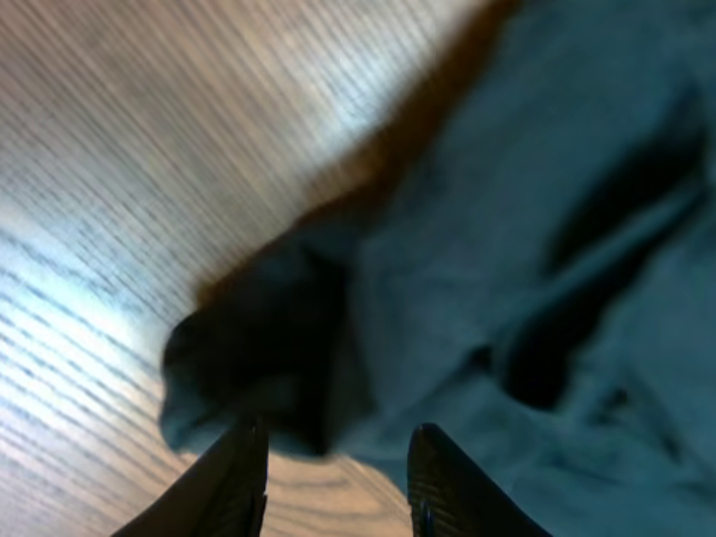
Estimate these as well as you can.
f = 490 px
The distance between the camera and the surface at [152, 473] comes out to 193 millimeters.
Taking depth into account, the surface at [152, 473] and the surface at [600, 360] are 187 millimeters apart.
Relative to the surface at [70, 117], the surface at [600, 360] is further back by 63 millimeters.
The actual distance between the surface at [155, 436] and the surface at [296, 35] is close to 154 millimeters.
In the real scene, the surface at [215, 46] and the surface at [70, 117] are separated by 46 millimeters, point to point.
